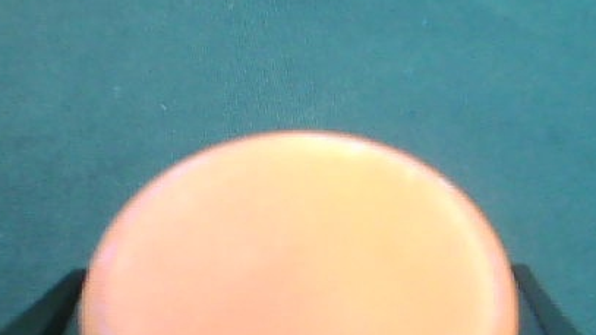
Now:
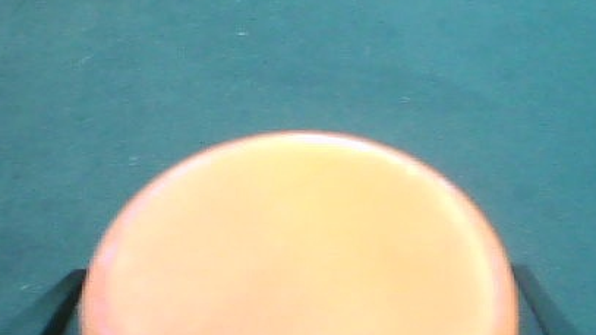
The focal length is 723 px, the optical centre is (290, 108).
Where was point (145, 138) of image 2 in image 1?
[130, 65]
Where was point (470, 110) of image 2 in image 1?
[498, 37]
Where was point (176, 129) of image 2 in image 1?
[165, 55]
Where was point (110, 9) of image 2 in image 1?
out of view
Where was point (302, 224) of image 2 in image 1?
moved
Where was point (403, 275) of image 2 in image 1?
moved
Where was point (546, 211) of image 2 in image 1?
[582, 157]
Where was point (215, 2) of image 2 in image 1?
out of view
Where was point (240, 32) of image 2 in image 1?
out of view
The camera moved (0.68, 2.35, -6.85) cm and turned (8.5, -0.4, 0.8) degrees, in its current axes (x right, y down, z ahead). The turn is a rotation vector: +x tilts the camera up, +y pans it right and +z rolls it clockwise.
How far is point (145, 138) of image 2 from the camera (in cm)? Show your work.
Same point in image 1: (130, 65)
Lens distortion: small
With the camera's turn undone = (130, 65) rotated by (-8.5, 0.4, -0.8) degrees = (135, 175)
Disparity in y = 175 - 138 = 37 px
Pixels from centre = 175 - 108 = 67 px
Depth = (focal length × move down - pixels from centre × move ahead) / disparity = (723 × 2.35 - 67 × (-6.85)) / 37 = (1699.05 - (-458.95)) / 37 = 2158 / 37 = 58.3 cm
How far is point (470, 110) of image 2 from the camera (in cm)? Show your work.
Same point in image 1: (498, 37)
Lens distortion: small
With the camera's turn undone = (498, 37) rotated by (-8.5, 0.4, -0.8) degrees = (502, 142)
Disparity in x = 502 - 470 = 32 px
Pixels from centre = 502 - 290 = 212 px
Depth = (focal length × move right - pixels from centre × move ahead) / disparity = (723 × 0.68 - 212 × (-6.85)) / 32 = (491.64 - (-1452.2)) / 32 = 1943.84 / 32 = 60.7 cm
